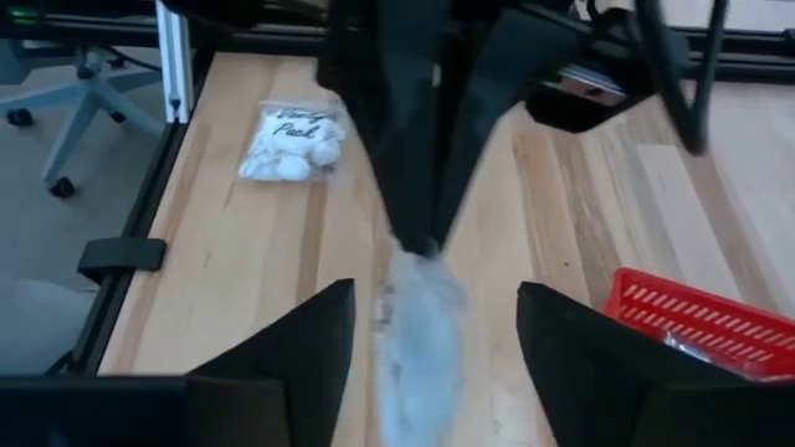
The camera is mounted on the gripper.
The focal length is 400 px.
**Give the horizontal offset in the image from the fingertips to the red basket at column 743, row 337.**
Right by 23.5 centimeters

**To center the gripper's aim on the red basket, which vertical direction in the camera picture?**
Down

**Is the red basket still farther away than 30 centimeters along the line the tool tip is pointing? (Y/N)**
N

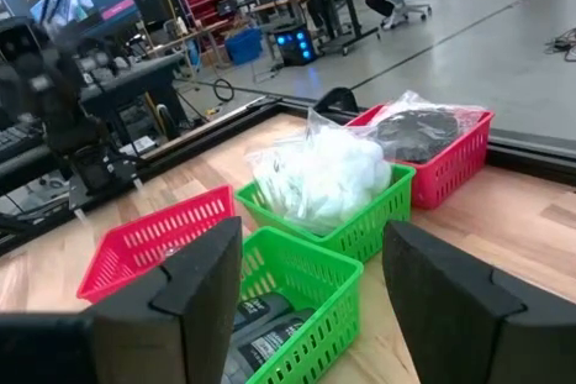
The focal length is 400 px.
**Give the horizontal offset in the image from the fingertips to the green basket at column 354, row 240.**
Right by 5.3 centimeters

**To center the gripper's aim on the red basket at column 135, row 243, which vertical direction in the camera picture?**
Down

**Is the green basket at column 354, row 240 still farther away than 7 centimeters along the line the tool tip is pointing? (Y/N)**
Y

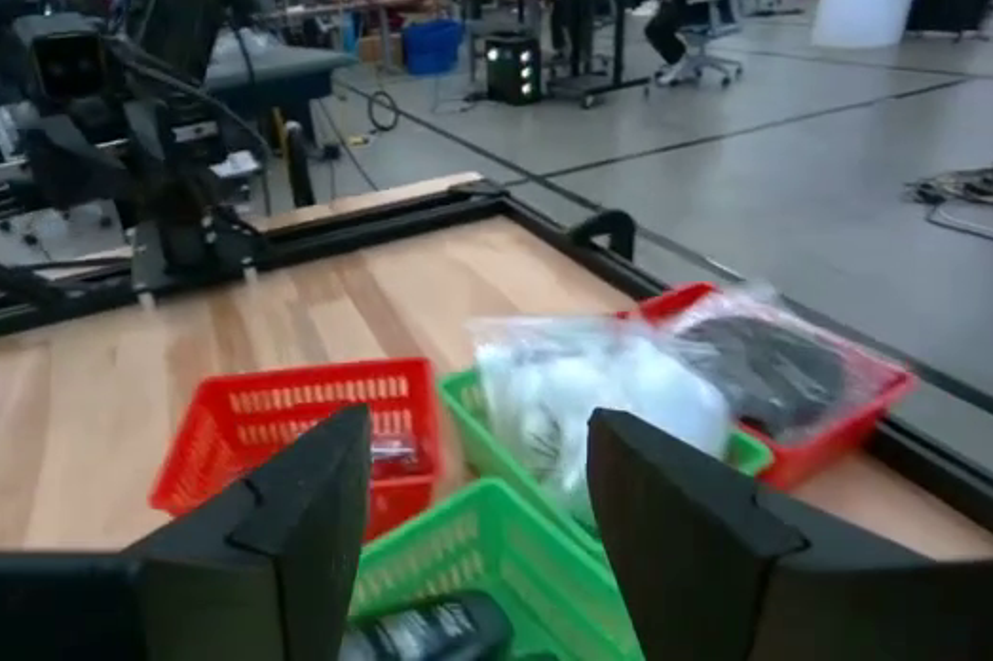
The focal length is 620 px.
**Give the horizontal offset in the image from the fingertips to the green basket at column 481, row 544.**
Right by 2.0 centimeters

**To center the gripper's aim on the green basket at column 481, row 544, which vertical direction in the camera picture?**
Down

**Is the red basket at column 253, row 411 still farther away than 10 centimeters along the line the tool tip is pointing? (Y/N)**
Y

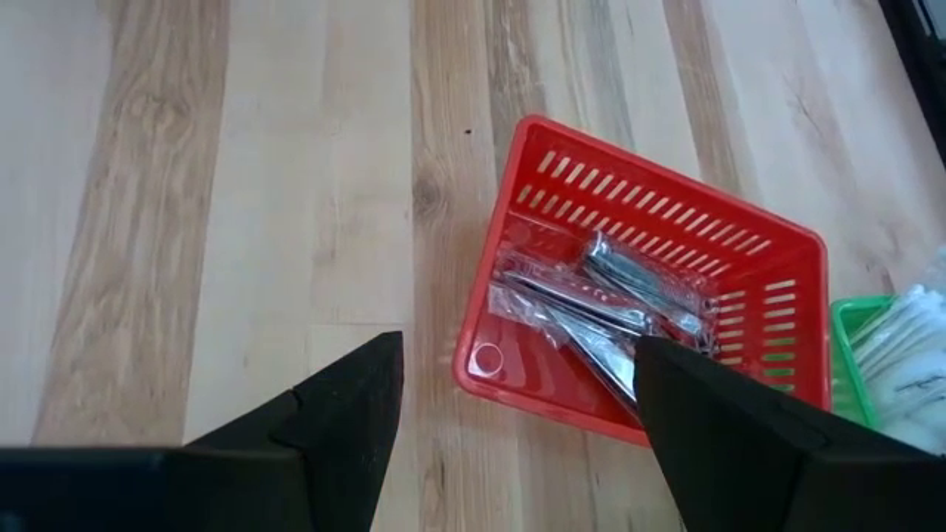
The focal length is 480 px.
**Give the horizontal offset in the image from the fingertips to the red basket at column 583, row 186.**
Right by 3.8 centimeters

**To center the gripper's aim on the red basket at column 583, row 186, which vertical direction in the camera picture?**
Up

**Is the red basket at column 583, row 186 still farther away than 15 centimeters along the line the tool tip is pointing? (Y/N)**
N

